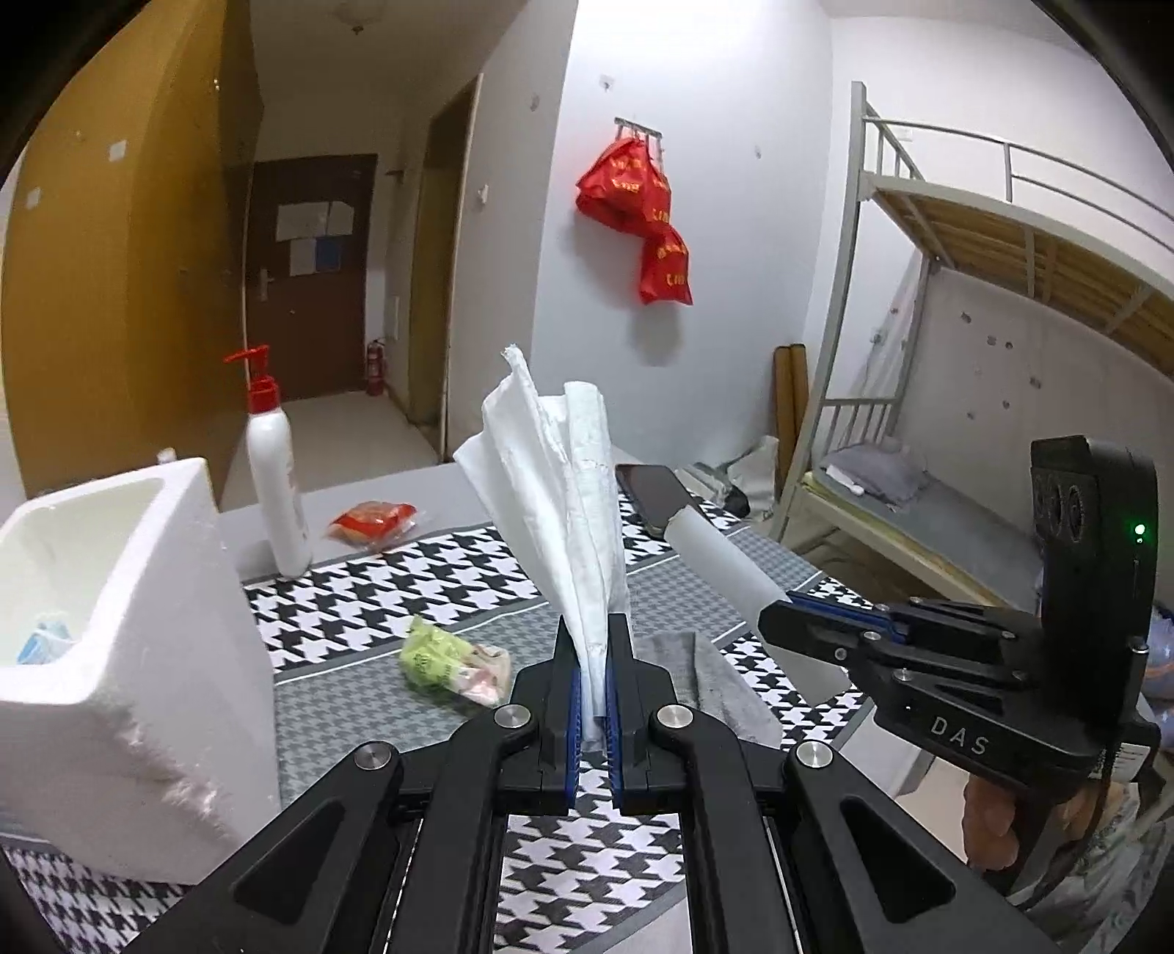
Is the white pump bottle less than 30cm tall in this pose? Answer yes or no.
yes
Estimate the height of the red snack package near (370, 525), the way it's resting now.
2.7cm
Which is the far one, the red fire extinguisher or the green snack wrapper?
the red fire extinguisher
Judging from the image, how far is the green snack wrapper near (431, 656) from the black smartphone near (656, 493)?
34.8cm
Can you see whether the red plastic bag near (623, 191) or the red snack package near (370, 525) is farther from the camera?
the red plastic bag
